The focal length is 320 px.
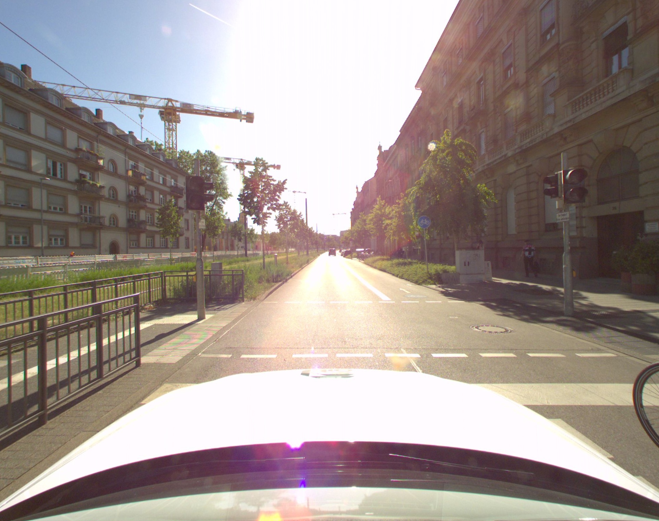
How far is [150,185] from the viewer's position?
145ft

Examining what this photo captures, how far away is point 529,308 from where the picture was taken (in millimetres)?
8132

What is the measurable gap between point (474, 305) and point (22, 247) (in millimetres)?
33543

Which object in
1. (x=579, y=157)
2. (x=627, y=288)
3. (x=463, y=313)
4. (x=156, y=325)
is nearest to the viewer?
(x=156, y=325)

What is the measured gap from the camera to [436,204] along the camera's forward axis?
15742mm

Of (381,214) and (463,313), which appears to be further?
(381,214)

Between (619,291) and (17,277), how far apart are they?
23.1 m

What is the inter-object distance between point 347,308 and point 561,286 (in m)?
8.25

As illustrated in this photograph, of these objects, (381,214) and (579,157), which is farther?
(381,214)

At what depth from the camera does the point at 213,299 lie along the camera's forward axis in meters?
9.73

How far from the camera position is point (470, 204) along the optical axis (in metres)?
14.4

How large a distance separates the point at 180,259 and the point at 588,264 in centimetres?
2972

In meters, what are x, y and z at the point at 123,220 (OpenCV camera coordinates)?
(-25.24, -4.87, 38.21)

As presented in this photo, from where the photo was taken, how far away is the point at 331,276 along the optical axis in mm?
18833

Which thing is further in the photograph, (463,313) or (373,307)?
(373,307)

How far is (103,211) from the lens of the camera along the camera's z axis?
34791 mm

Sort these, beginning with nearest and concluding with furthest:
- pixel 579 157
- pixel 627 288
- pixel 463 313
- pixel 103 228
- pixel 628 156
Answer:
1. pixel 463 313
2. pixel 627 288
3. pixel 628 156
4. pixel 579 157
5. pixel 103 228

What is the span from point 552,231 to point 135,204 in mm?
42733

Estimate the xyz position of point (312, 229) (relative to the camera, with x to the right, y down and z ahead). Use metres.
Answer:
(-3.19, -5.39, 56.67)

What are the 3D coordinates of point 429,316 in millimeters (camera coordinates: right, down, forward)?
(2207, 1235, 7172)

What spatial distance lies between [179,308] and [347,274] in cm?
1312

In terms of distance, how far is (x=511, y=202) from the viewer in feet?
62.1

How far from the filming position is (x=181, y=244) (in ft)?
174
